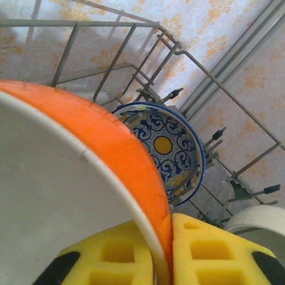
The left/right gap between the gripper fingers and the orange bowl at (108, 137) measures 0.017 m left.
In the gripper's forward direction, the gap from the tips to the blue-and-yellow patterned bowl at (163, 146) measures 0.192 m.
